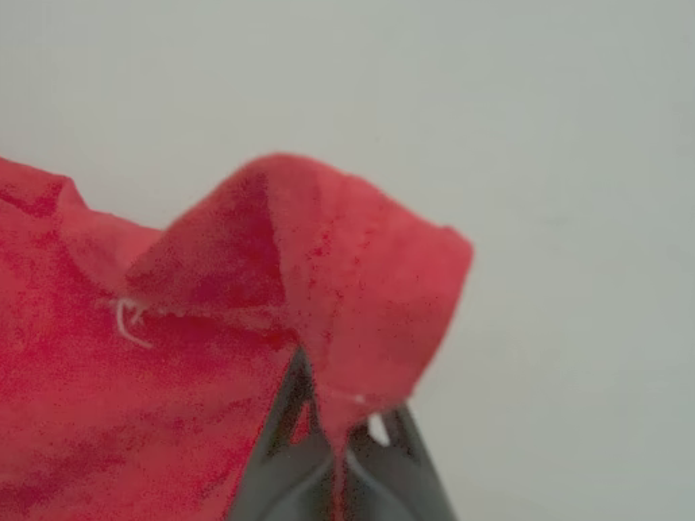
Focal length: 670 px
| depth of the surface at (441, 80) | 26.1 centimeters. |
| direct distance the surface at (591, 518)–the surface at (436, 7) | 20.0 centimeters. |
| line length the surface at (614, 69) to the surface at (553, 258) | 7.4 centimeters. |
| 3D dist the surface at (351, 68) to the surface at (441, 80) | 3.5 centimeters. |
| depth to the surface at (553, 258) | 24.9 centimeters. |
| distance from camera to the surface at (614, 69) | 25.5 centimeters. |
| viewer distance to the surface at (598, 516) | 23.3 centimeters. |
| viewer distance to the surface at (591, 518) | 23.3 centimeters. |
